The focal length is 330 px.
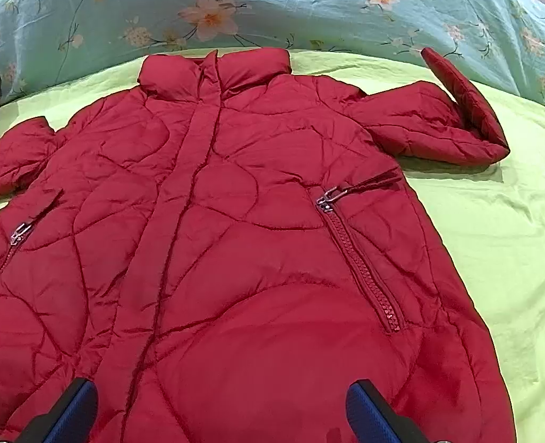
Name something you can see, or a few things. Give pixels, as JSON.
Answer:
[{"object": "green sheet", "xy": [532, 271]}]

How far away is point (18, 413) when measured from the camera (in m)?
0.148

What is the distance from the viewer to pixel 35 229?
0.277 meters

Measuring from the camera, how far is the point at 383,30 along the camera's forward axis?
20.81 inches

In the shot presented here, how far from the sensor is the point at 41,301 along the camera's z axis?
22.0cm

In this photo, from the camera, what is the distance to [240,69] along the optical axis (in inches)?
19.15

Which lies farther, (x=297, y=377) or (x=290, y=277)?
(x=290, y=277)

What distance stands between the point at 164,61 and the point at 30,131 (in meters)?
0.256

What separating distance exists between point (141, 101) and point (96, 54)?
23.4 cm

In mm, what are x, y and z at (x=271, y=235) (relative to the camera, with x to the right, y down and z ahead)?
(-1, 10, 254)

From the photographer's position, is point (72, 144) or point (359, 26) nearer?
point (72, 144)

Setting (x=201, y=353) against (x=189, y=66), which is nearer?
(x=201, y=353)

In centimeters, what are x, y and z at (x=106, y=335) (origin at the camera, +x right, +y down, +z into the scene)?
(-11.9, 7.9, 20.3)

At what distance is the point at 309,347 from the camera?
6.47 inches

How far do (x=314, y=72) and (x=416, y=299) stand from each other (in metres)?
0.483

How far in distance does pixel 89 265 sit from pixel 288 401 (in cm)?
20.4

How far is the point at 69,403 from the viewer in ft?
0.248

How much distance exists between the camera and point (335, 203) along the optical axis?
282 mm
